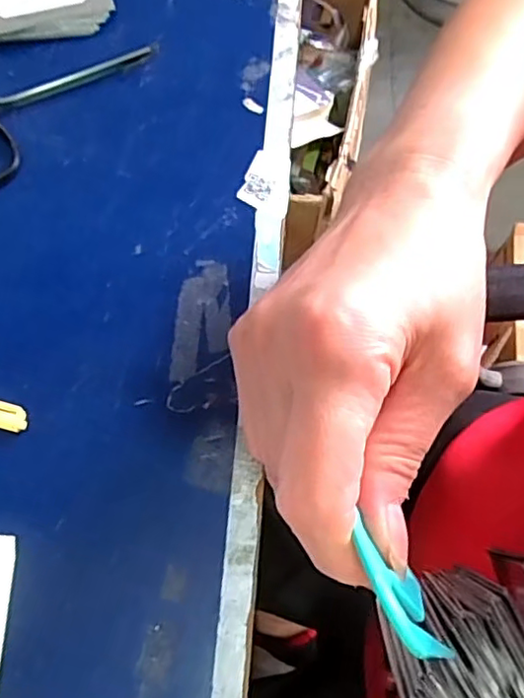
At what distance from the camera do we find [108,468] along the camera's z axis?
14.91 inches

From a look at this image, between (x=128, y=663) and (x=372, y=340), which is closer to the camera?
(x=372, y=340)

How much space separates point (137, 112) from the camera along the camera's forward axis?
1.596 ft

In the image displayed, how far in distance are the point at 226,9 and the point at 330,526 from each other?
495mm

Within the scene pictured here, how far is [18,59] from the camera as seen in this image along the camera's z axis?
506 mm

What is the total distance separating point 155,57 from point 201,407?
0.970 ft

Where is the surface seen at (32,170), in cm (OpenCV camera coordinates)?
(-17.3, -13.4, 46.3)

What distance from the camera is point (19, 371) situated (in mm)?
402

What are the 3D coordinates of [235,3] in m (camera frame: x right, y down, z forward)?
(-0.023, -0.290, 0.525)

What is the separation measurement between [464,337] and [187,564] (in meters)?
0.242

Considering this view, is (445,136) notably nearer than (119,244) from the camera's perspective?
Yes

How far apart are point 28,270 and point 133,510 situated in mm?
186

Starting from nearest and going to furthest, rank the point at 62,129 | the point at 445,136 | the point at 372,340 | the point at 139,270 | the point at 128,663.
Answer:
1. the point at 372,340
2. the point at 445,136
3. the point at 128,663
4. the point at 139,270
5. the point at 62,129

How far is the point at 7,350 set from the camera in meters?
0.408

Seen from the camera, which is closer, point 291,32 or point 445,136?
point 445,136

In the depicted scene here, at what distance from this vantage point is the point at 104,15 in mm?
515

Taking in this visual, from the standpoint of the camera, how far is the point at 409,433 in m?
0.179

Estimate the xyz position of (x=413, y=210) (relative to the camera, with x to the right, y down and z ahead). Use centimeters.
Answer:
(4.7, -4.3, 19.5)

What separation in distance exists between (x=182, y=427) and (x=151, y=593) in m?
0.099

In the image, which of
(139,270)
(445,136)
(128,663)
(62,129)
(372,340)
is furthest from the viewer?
(62,129)

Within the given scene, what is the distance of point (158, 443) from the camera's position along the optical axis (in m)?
0.385

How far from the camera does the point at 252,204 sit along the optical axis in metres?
0.453

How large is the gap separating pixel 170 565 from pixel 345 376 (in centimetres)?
24.6
